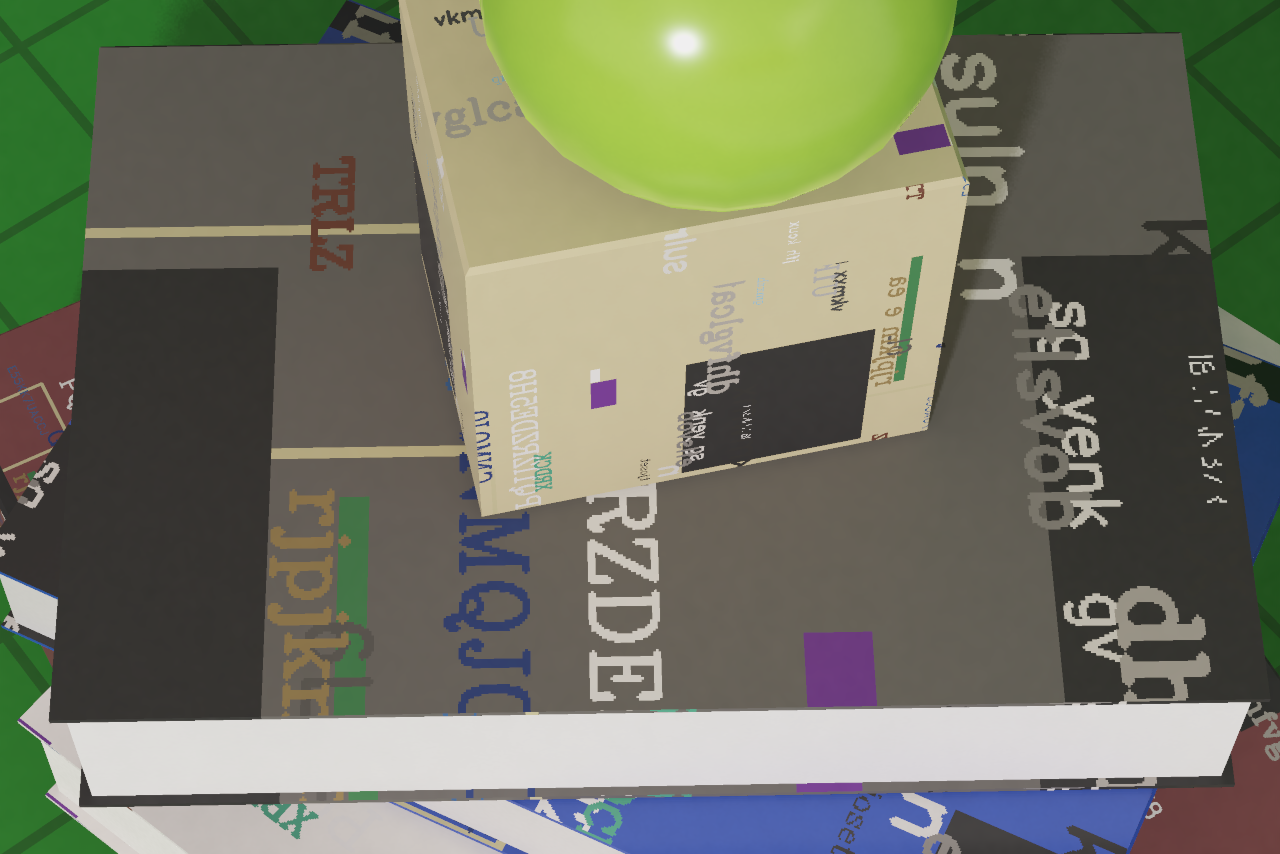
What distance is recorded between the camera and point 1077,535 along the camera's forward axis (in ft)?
1.606

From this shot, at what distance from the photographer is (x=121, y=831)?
1.811 feet

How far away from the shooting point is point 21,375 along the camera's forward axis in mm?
604

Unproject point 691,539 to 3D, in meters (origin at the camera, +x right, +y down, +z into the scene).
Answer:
(0.008, 0.017, 0.489)

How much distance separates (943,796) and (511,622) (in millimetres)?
76

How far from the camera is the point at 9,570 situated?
52.1cm

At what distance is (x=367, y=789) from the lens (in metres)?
0.501

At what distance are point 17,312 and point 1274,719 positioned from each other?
29.0 cm

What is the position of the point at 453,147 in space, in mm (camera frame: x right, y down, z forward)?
(-26, -38, 441)

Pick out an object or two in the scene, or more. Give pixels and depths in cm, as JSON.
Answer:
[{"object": "box", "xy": [661, 298], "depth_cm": 44.7}]

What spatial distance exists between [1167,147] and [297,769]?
0.173 meters

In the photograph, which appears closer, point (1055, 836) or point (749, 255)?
point (749, 255)

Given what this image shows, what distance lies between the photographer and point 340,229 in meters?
0.516

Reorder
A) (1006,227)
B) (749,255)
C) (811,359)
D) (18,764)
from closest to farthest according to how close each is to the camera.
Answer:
(749,255)
(811,359)
(1006,227)
(18,764)

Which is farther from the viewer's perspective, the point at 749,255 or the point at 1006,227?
the point at 1006,227

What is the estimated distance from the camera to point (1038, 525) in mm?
490

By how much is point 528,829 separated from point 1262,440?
0.453 feet

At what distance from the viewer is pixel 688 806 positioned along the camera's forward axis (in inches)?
19.74
